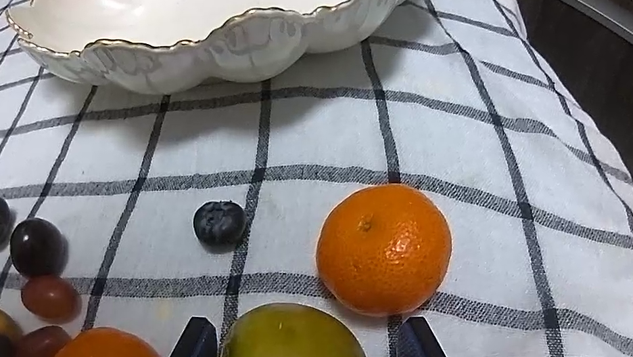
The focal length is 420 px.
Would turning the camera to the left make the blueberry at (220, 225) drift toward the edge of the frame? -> no
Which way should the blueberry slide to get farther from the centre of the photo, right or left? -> left
